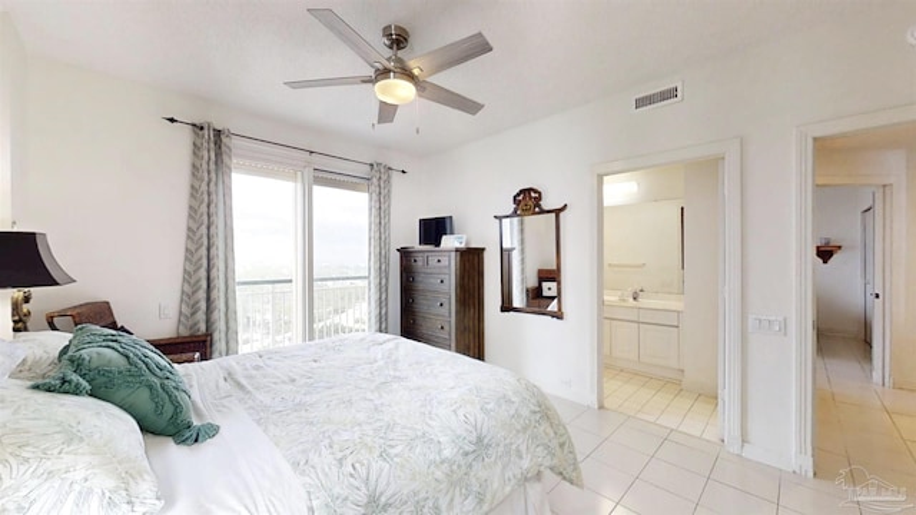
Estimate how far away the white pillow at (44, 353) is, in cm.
137.5
